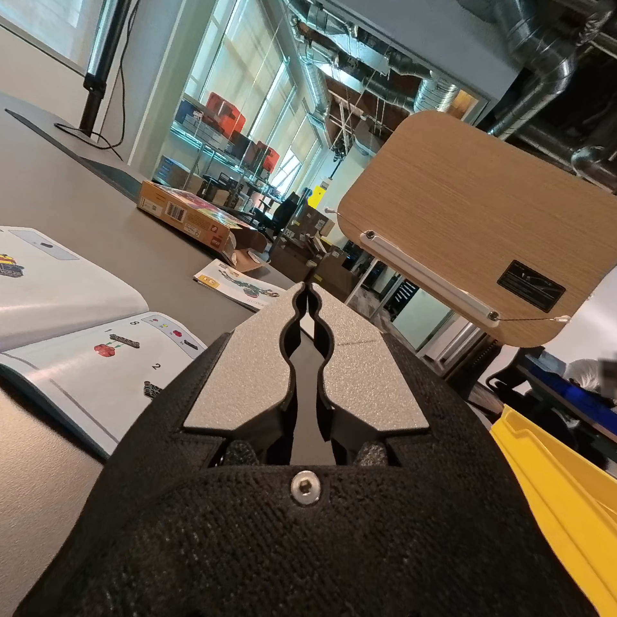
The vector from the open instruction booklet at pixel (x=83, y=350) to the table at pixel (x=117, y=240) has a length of 20.0 cm.
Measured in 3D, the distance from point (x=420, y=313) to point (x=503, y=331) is 440.7 cm.
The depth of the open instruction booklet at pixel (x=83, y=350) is 15.5 cm.
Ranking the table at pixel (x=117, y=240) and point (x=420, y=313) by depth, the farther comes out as point (x=420, y=313).
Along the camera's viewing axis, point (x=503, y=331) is 33.7 cm out.
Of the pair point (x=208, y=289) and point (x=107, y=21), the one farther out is point (x=107, y=21).
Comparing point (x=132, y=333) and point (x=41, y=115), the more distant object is point (x=41, y=115).
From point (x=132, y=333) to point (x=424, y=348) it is 426.0 cm.
